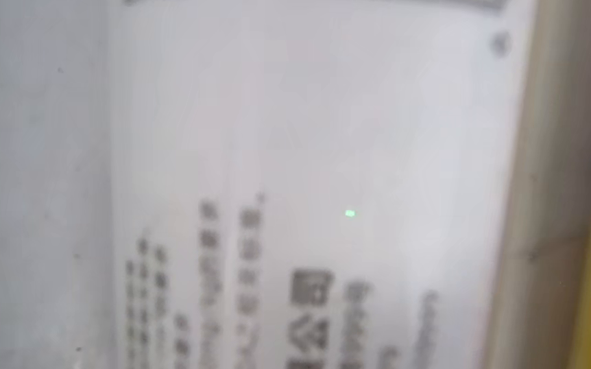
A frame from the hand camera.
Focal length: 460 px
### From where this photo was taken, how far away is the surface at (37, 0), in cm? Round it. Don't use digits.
Eight centimetres.

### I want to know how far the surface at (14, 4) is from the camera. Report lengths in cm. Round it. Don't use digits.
Eight centimetres.

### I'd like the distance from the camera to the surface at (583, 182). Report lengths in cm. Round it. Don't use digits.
Nine centimetres.

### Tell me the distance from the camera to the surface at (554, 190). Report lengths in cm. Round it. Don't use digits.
Nine centimetres.

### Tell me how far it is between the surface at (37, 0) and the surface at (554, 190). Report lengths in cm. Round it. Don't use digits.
Ten centimetres.

